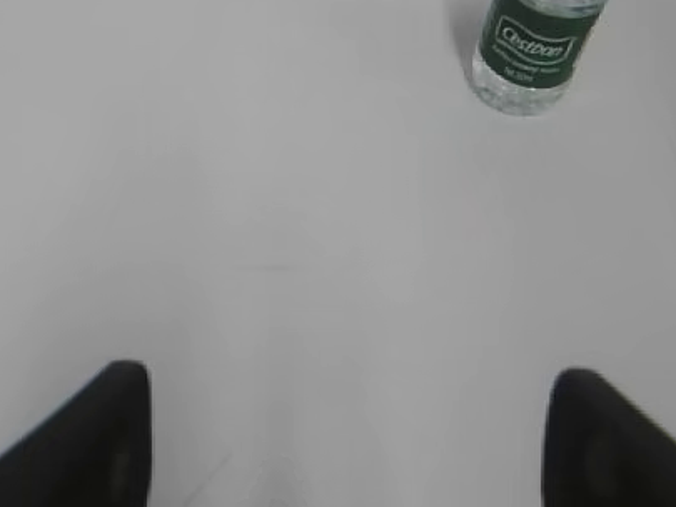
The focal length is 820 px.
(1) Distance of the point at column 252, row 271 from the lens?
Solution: 0.398 m
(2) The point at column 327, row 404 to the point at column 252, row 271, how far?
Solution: 0.077 m
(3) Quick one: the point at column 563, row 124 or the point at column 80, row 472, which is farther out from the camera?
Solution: The point at column 563, row 124
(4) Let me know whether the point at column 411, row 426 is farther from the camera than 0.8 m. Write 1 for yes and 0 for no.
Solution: 0
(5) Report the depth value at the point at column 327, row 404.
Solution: 0.363 m
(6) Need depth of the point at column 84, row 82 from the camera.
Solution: 0.461 m
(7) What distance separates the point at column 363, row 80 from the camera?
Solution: 0.484 m
